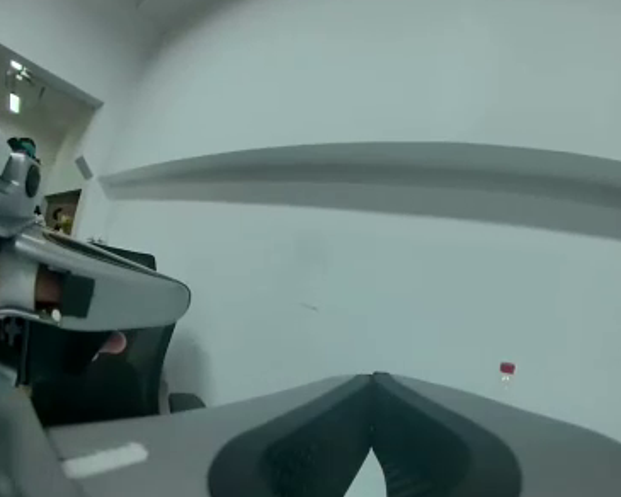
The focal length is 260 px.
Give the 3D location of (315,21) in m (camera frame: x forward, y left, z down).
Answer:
(0.992, 0.035, -1.051)

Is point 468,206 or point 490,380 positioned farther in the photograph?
point 468,206

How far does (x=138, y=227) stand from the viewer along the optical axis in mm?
1717

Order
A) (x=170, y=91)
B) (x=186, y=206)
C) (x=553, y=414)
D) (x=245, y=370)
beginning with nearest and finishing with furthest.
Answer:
(x=553, y=414), (x=245, y=370), (x=186, y=206), (x=170, y=91)

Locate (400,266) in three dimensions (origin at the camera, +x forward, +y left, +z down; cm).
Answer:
(74.7, -27.2, 5.5)

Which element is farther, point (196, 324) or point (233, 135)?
point (196, 324)

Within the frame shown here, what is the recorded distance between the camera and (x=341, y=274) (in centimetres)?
84.6

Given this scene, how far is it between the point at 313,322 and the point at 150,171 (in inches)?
56.26

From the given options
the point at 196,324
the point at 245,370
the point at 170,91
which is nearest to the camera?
the point at 245,370

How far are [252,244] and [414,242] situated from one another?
25.61 inches

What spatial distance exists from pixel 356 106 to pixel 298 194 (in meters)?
0.40

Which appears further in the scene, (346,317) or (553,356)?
(346,317)

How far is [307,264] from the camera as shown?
924mm

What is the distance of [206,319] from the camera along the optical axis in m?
1.15

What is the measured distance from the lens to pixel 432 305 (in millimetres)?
669

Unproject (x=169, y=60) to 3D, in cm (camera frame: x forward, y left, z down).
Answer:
(192.7, 130.5, -159.5)

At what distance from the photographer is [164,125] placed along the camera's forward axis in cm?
150.5

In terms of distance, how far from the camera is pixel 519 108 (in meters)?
0.49

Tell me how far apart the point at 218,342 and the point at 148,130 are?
1.51 metres

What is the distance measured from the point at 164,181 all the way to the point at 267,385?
1.43 m

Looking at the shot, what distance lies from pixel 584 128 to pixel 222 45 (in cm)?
190.4

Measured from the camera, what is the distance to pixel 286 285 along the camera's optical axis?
0.95 m

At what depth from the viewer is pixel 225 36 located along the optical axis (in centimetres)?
144.4
